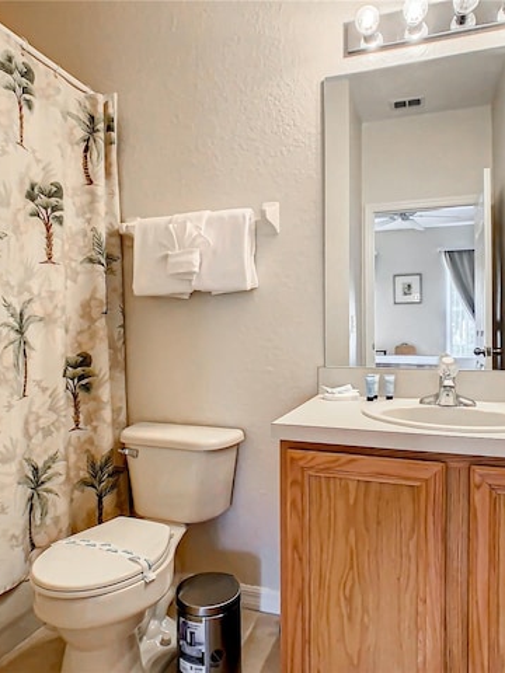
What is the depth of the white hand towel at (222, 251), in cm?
174.5
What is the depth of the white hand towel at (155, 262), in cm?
183.7
